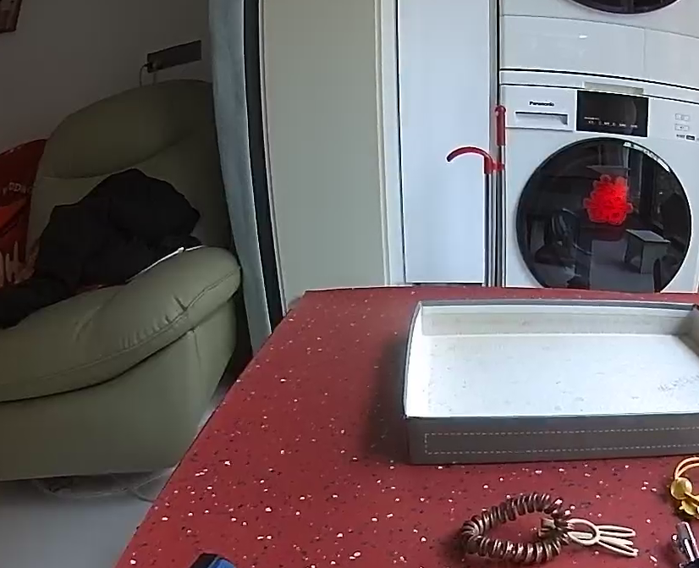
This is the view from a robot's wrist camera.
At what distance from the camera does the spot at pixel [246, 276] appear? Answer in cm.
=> 128.2 centimeters
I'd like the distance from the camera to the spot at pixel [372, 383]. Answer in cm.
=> 43.6 centimeters
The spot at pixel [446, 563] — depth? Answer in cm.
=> 23.6 centimeters
